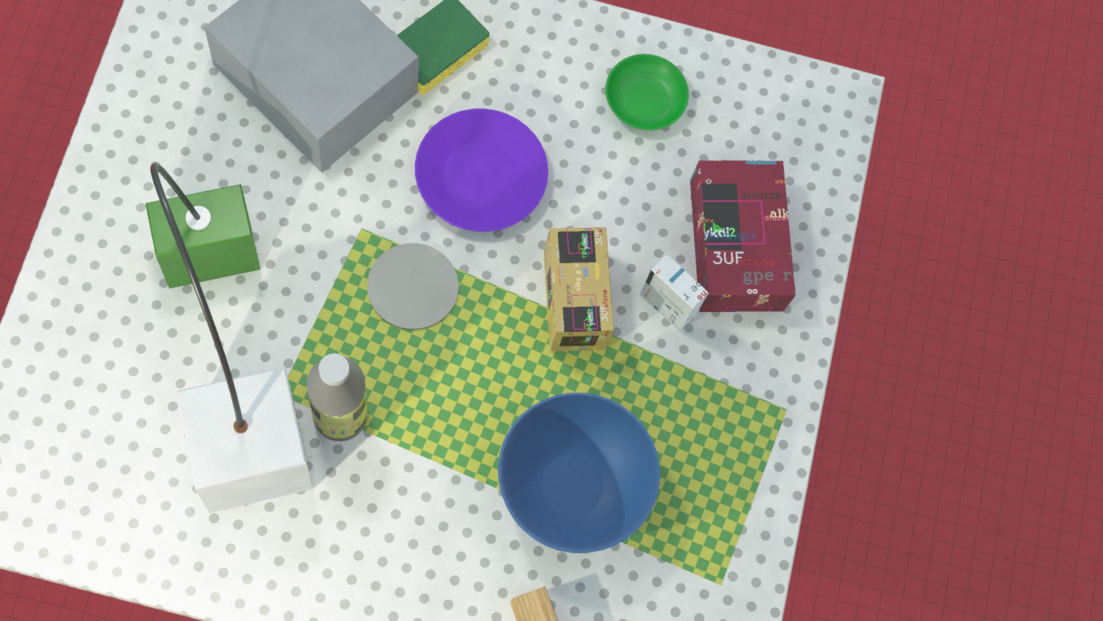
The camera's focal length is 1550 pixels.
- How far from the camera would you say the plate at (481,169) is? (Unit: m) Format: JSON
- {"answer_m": 1.83}
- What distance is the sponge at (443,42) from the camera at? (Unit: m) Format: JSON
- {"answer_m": 1.85}
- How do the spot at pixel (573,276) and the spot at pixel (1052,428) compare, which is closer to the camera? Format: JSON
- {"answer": "spot at pixel (573,276)"}
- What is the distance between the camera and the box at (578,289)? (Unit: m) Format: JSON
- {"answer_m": 1.72}
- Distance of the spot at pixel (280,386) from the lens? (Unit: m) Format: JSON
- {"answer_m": 1.59}
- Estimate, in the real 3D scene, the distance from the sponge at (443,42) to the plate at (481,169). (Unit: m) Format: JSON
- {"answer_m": 0.16}
